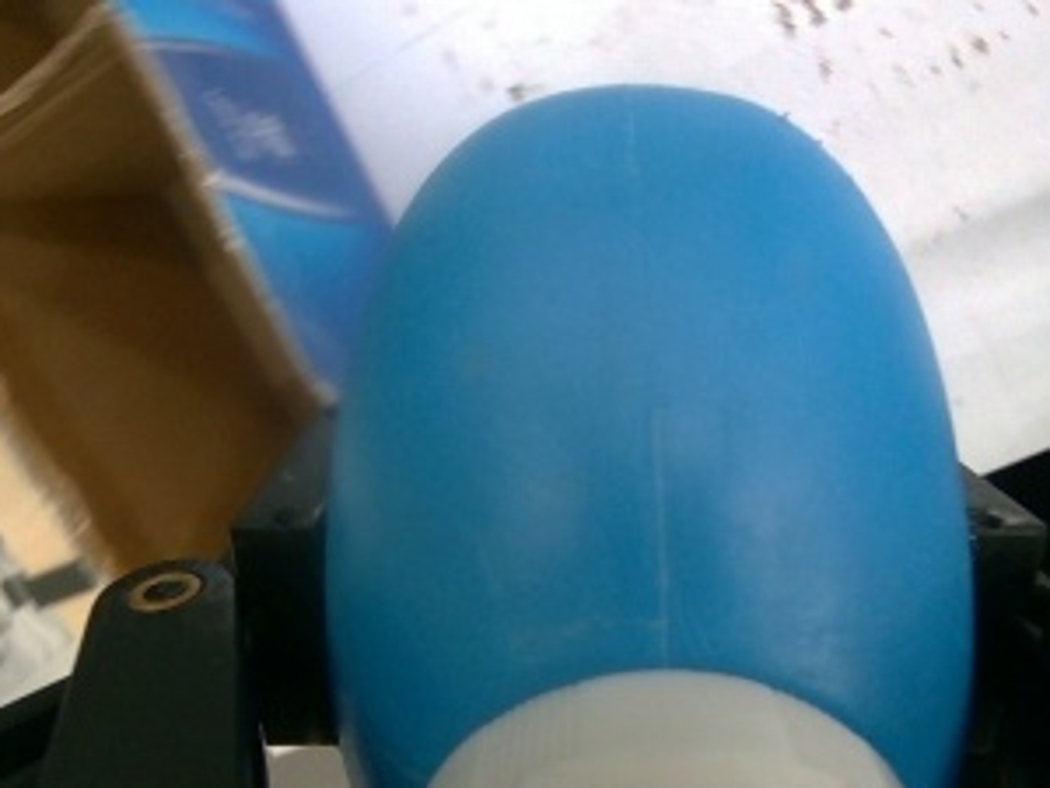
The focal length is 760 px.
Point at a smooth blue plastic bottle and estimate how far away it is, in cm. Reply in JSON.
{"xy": [645, 464], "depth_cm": 6.5}
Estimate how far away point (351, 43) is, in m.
0.336
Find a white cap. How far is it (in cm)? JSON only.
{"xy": [645, 754], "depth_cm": 5.3}
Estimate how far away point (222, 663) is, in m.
0.063
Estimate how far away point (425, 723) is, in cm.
6.5
